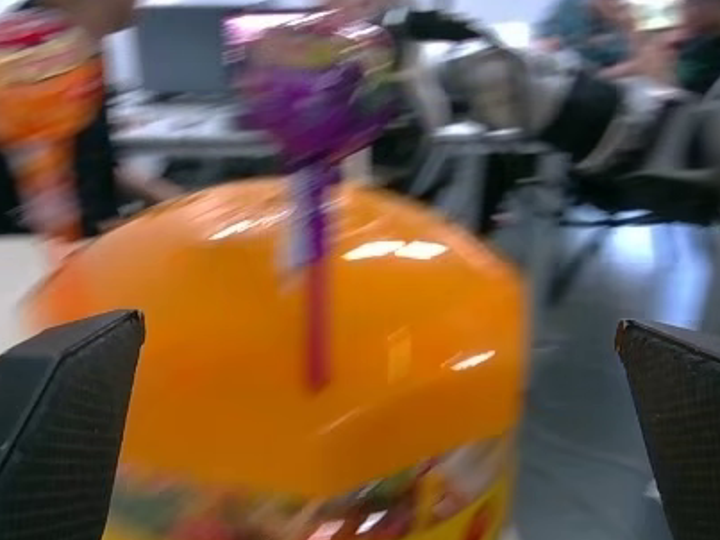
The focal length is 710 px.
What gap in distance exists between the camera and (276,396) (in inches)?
5.42

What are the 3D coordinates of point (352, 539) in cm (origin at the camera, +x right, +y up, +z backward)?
(-0.2, -5.6, -14.5)

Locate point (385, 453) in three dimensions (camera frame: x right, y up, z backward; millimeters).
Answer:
(5, -37, -141)

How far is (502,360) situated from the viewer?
0.528 ft

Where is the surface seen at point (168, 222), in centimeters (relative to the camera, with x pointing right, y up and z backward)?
(-5.1, 1.3, -18.6)

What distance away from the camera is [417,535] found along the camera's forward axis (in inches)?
6.02

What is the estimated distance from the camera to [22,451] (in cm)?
6.2

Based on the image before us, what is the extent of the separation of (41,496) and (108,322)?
0.030 metres

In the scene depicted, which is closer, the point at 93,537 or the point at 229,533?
the point at 93,537

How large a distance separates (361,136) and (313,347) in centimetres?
4.3

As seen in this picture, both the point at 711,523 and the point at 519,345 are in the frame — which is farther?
the point at 519,345

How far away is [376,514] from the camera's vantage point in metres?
0.145

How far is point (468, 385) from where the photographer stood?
0.151 m

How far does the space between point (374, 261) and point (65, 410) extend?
4.06 inches

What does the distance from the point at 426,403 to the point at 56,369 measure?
0.087 m

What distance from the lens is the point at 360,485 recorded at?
5.53 inches

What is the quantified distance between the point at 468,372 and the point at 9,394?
0.102 meters

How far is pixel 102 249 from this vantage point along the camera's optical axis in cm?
18.5

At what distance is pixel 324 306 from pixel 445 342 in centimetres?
2.8

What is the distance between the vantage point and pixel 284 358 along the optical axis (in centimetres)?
14.0
